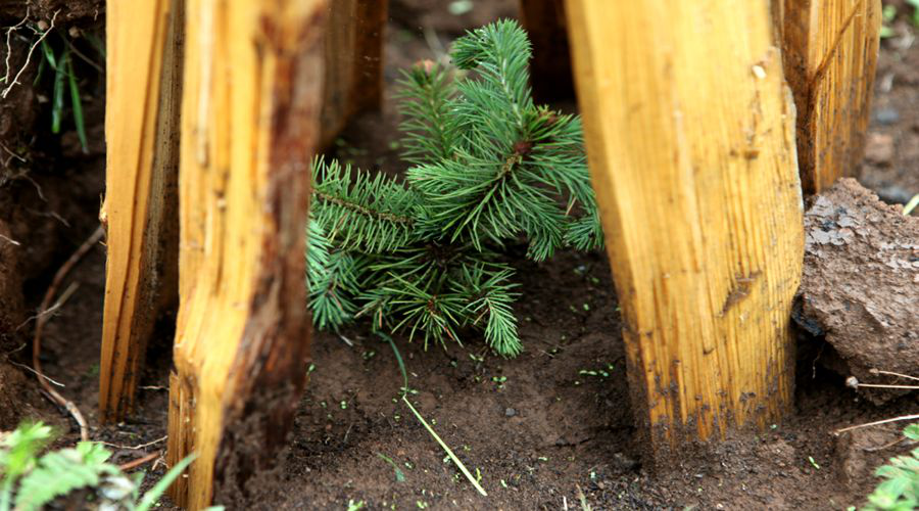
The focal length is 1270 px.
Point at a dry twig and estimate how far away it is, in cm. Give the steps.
Position in the image: (41, 327)
Edges: (81, 437), (99, 226)
Size in the image = √((99 - 81)² + (437 - 226)²) = 212 px
Physical size ≈ 12.2 cm
Distance from the camera = focal length · physical size / size in the image = 1270 · 12.2 / 212 = 73.1 cm
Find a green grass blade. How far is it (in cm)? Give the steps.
Position in the image: (426, 422)
Edges: (377, 332), (483, 496)
Size in the image = √((483 - 377)² + (496 - 332)²) = 195 px
Physical size ≈ 9.3 cm
Distance from the camera = focal length · physical size / size in the image = 1270 · 9.3 / 195 = 60.6 cm
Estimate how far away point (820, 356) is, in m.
0.608
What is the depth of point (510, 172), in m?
0.607
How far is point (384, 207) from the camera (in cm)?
63.1
